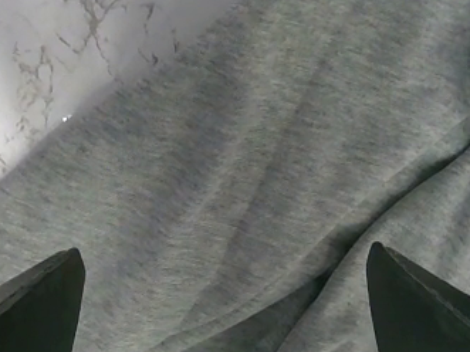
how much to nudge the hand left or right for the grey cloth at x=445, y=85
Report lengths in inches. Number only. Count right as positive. +3.1
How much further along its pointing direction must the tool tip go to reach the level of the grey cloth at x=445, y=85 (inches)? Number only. 2.9
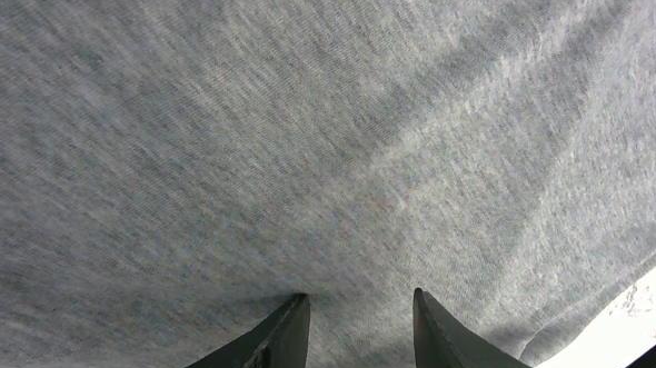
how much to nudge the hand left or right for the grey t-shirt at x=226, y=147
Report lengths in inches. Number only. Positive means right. -1.3
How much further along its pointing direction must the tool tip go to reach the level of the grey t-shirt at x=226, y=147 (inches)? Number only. 0.5
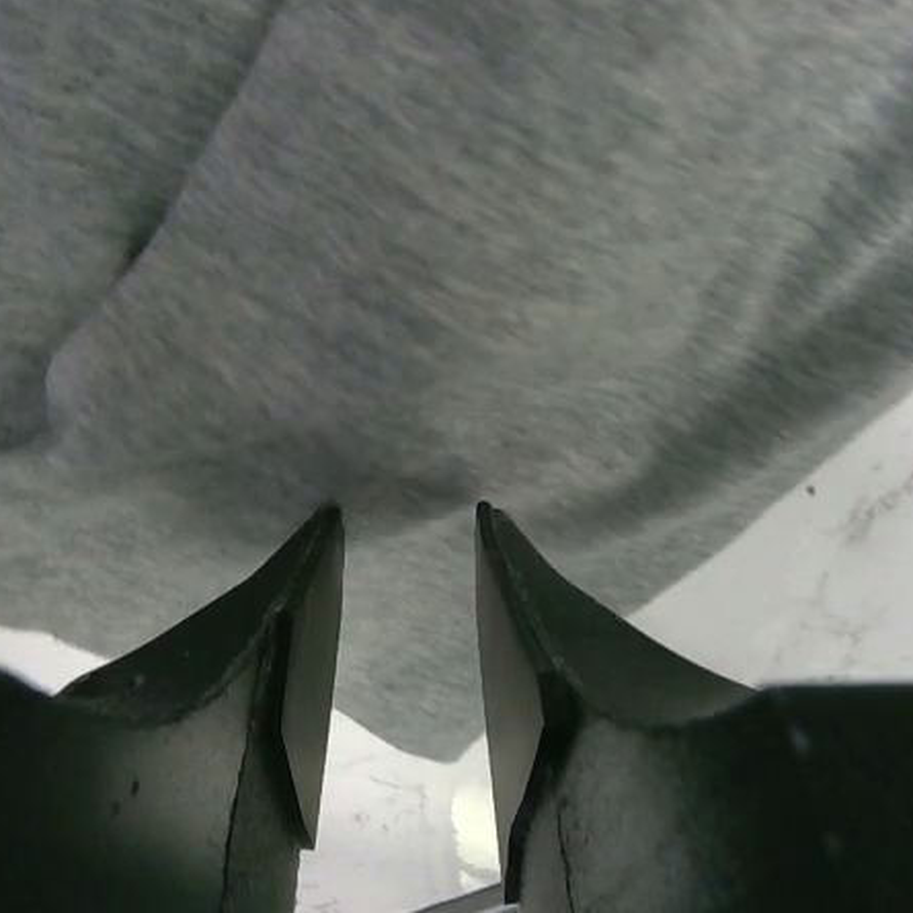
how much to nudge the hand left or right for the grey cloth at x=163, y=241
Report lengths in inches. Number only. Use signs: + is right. -1.3
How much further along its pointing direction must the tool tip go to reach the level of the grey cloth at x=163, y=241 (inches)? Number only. 0.4
